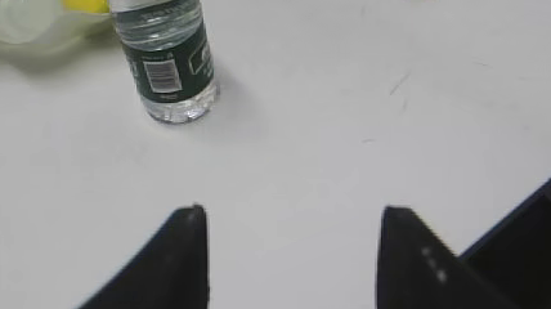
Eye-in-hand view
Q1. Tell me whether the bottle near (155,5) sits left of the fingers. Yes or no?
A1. yes

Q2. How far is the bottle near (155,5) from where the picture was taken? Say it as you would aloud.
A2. thirty-nine centimetres

